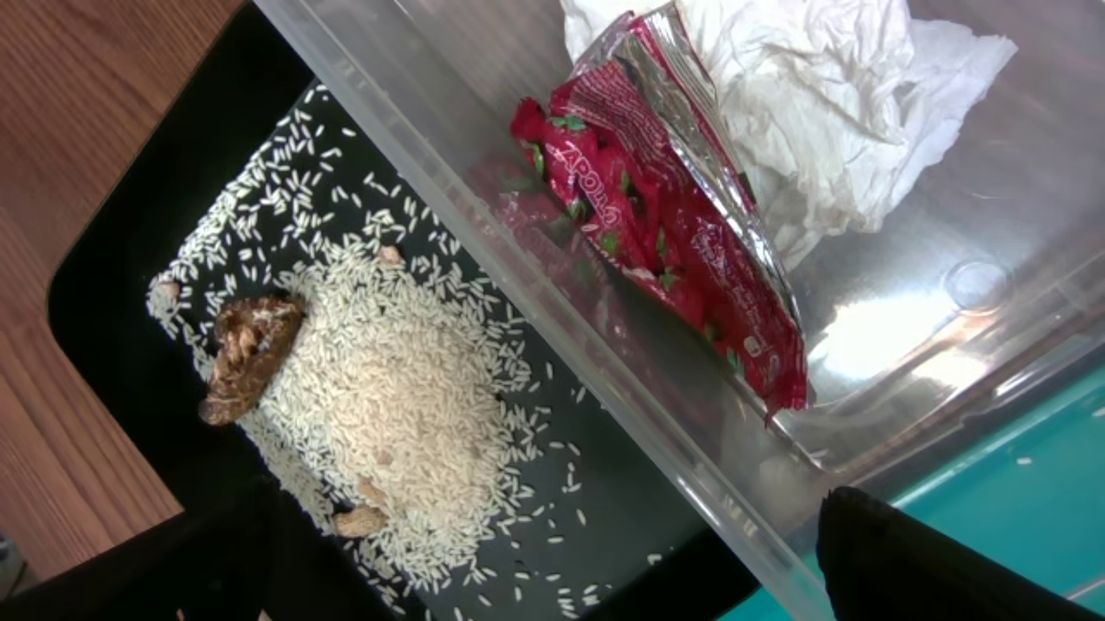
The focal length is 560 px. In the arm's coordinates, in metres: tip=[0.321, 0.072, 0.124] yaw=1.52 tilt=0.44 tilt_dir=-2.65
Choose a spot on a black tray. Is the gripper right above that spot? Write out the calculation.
Black tray: at (247, 85)
Spot straight below the gripper: (629, 374)
Error right in the picture ~ -0.153 m
Error up in the picture ~ 0.113 m
Picture right, in the arm's axes = (cos(yaw), sin(yaw)) = (cos(1.52), sin(1.52)) = (0.051, 0.999)
Picture up, in the arm's axes = (-sin(yaw), cos(yaw)) = (-0.999, 0.051)
Move = error right * picture right + error up * picture up = -0.153 * (0.051, 0.999) + 0.113 * (-0.999, 0.051) = (-0.121, -0.147) m
New position = tip + move = (0.321, 0.072) + (-0.121, -0.147) = (0.200, -0.075) m
Length of the move = sqrt((-0.121)**2 + (-0.147)**2) = 0.190 m
Lined up (within 0.02 m)? 0.190 >= 0.02, so no
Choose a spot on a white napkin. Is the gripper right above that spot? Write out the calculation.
White napkin: at (850, 80)
Spot straight below the gripper: (629, 374)
Error right in the picture ~ 0.066 m
Error up in the picture ~ 0.095 m
Picture right, in the arm's axes = (cos(yaw), sin(yaw)) = (cos(1.52), sin(1.52)) = (0.051, 0.999)
Picture up, in the arm's axes = (-sin(yaw), cos(yaw)) = (-0.999, 0.051)
Move = error right * picture right + error up * picture up = 0.066 * (0.051, 0.999) + 0.095 * (-0.999, 0.051) = (-0.092, 0.071) m
New position = tip + move = (0.321, 0.072) + (-0.092, 0.071) = (0.229, 0.143) m
Length of the move = sqrt((-0.092)**2 + 0.071**2) = 0.116 m
Lined up (within 0.02 m)? 0.116 >= 0.02, so no
